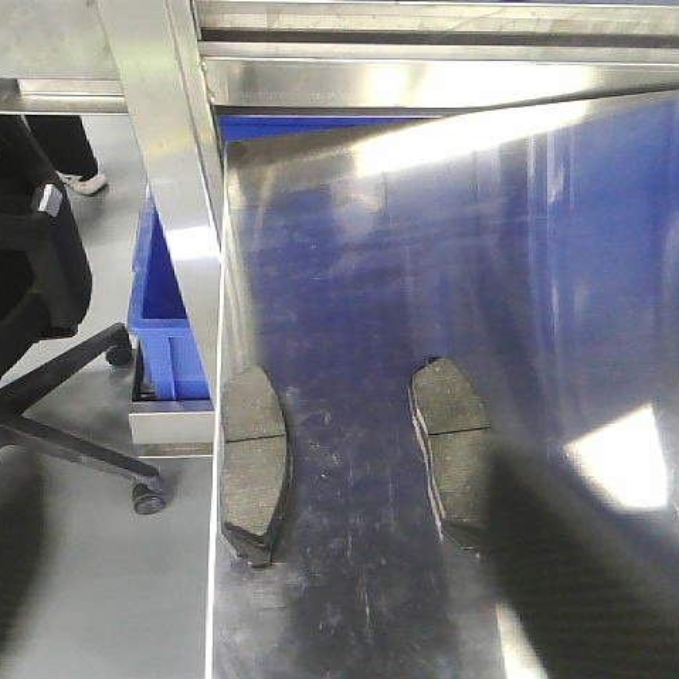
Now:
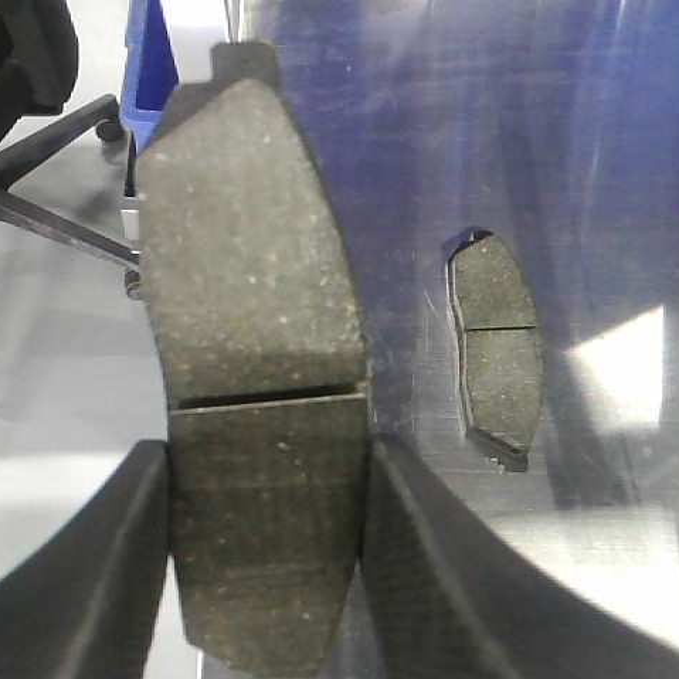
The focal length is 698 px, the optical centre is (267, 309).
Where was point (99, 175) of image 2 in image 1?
[107, 396]
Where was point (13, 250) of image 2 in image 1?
[22, 475]
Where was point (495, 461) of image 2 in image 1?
[470, 549]
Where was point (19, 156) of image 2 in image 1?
[33, 383]
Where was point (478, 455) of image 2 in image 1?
[454, 545]
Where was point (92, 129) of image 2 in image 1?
[103, 354]
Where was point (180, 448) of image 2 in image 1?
moved
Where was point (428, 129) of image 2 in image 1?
[383, 284]
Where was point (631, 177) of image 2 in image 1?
[557, 308]
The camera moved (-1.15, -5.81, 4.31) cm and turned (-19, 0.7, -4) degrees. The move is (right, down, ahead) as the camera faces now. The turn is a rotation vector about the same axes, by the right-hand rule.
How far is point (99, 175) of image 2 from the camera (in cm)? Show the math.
Match in image 1: (107, 396)
Lens distortion: small
Corrected for the turn = (107, 396) rotated by (19, -0.7, 4) degrees = (98, 150)
Parallax in y = 150 - 175 = -25 px
Pixels from centre = 150 - 309 = -159 px
Depth = (focal length * move down - pixels from centre * move ahead) / parallax = (698 * (-5.81) - (-159) * 4.31) / (-25) = (-4055.38 - (-685.29)) / (-25) = -3370.09 / (-25) = 134.8 cm
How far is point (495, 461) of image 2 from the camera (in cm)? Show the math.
Match in image 1: (470, 549)
Lens distortion: small
Corrected for the turn = (470, 549) rotated by (19, -0.7, 4) degrees = (441, 321)
Parallax in y = 321 - 461 = -140 px
Pixels from centre = 321 - 309 = 12 px
Depth = (focal length * move down - pixels from centre * move ahead) / parallax = (698 * (-5.81) - 12 * 4.31) / (-140) = (-4055.38 - 51.72) / (-140) = -4107.1 / (-140) = 29.3 cm
